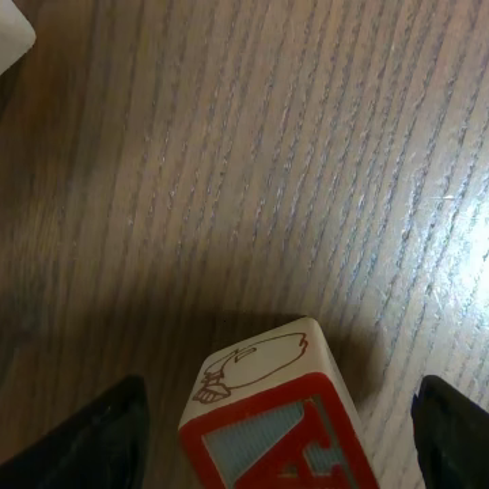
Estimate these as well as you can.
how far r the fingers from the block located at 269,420 18mm.
